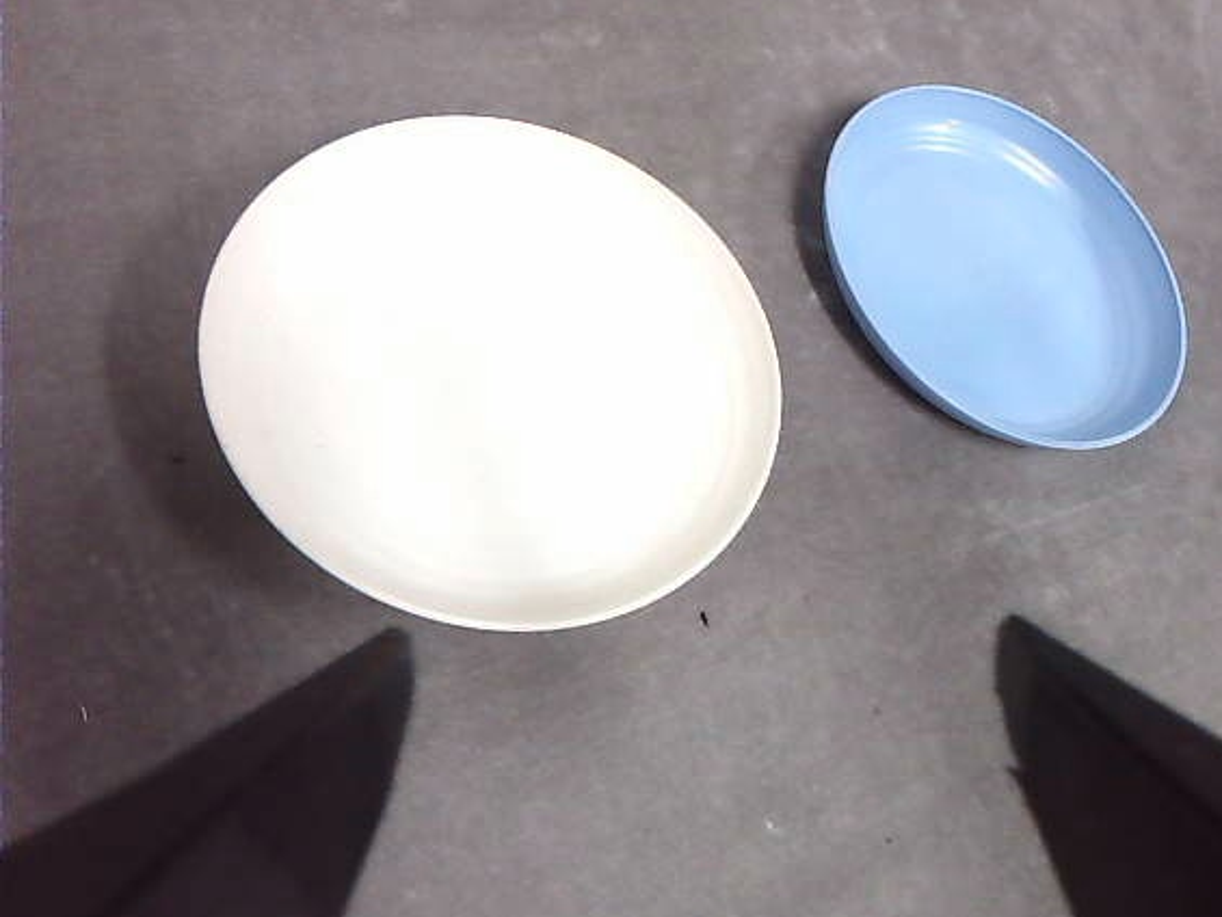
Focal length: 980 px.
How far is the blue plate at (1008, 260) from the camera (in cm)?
46.3
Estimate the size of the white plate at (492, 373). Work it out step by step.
Actual size ≈ 20.0 cm
Opposite edges: (207, 280), (772, 468)
Apparent size = √((772 − 207)² + (468 − 280)²) = 595 px
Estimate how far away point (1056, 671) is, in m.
0.104
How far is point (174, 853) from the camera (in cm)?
7.7
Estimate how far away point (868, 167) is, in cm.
48.0
